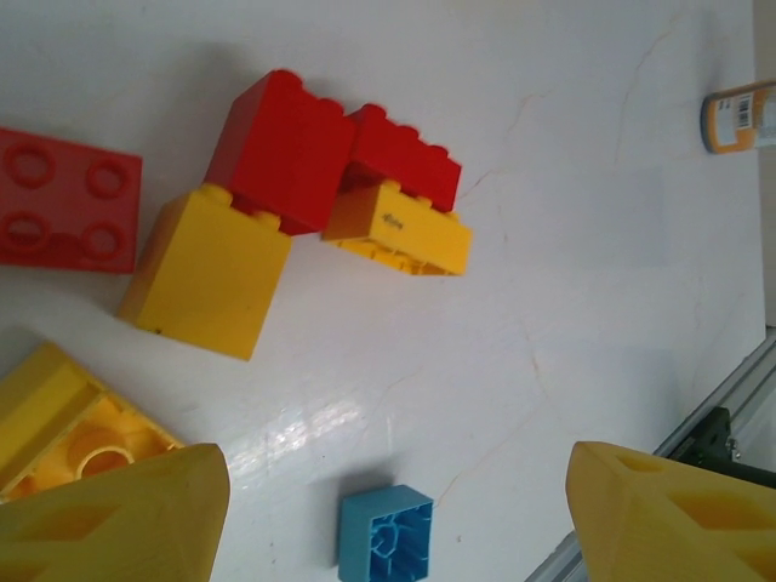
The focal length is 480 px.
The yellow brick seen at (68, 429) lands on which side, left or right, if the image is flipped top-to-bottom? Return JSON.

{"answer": "left"}

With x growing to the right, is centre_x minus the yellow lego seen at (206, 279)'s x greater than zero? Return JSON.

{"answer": "yes"}

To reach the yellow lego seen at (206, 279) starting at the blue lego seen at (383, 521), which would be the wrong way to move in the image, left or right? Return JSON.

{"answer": "right"}

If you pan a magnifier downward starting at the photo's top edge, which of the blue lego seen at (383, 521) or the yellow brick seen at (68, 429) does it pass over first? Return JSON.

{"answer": "the yellow brick"}

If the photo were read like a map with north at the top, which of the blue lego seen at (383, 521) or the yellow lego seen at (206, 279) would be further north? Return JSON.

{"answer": "the yellow lego"}

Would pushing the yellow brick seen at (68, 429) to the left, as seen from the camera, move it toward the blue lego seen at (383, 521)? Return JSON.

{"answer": "no"}

